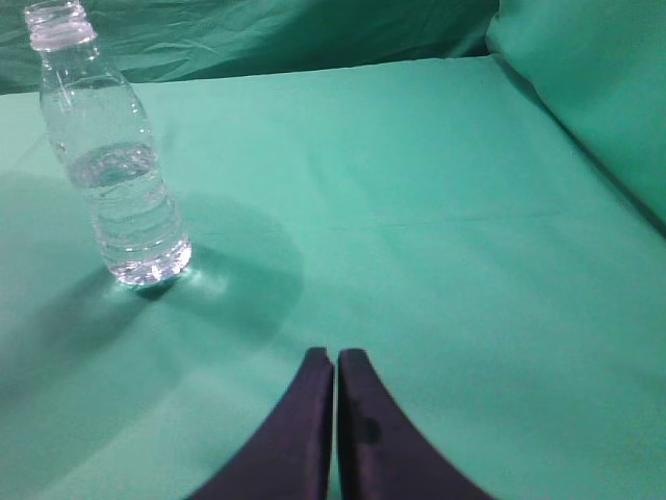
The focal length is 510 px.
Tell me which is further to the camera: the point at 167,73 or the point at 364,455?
the point at 167,73

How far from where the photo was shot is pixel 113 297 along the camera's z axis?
1.104ft

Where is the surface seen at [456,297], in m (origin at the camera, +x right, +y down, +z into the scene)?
(0.072, 0.039, 0.303)

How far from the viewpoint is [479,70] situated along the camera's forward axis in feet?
1.913

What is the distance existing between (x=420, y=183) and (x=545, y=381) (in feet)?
0.638

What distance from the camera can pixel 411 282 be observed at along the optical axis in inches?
12.49

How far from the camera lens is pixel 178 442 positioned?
0.810ft

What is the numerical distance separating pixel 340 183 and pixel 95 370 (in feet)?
0.736

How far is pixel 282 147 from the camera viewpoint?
1.591 feet

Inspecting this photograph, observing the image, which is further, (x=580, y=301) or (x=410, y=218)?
(x=410, y=218)

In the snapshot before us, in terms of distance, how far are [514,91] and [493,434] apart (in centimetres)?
39.5

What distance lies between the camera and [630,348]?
0.261 meters

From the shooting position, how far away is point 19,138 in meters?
0.556

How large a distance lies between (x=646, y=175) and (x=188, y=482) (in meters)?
0.326

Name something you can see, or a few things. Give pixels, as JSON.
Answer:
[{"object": "water bottle", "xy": [112, 156]}]

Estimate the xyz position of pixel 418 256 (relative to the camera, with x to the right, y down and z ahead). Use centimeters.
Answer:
(5.5, 1.7, 33.6)

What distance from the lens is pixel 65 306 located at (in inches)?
13.15

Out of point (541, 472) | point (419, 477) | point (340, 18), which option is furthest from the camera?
point (340, 18)
